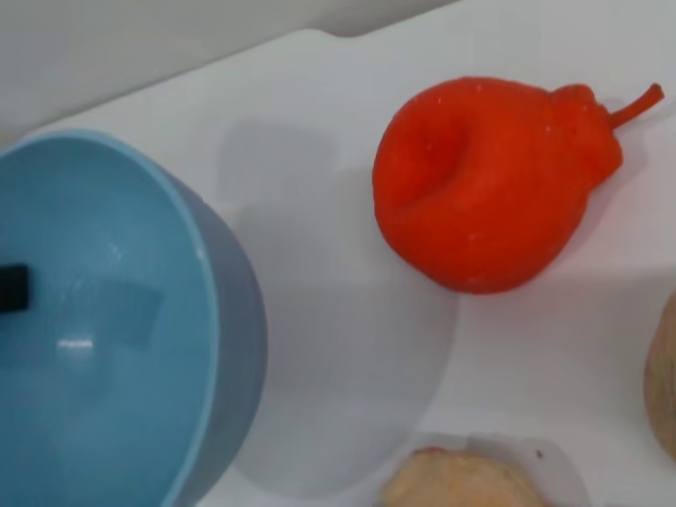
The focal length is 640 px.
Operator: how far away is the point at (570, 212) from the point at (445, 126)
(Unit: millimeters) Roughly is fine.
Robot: 53 millimeters.
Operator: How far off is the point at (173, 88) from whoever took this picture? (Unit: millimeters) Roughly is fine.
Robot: 482 millimeters.
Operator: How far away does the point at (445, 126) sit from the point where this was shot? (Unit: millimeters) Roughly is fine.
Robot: 227 millimeters.
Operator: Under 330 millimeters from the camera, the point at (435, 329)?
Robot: Yes.
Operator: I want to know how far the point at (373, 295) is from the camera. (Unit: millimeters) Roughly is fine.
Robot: 290 millimeters.
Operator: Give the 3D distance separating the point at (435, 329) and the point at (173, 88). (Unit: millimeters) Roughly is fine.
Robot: 315 millimeters.
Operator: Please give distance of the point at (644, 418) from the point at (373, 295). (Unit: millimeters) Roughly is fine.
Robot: 123 millimeters.
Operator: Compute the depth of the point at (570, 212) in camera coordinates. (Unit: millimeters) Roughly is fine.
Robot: 220 millimeters.
